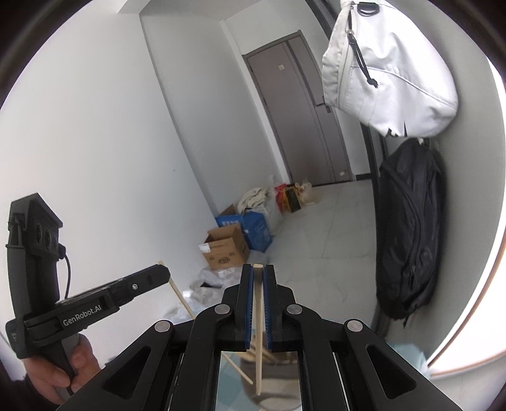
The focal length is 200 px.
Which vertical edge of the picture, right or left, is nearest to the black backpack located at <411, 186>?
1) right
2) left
1
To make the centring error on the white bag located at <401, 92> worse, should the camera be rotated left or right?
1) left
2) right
1
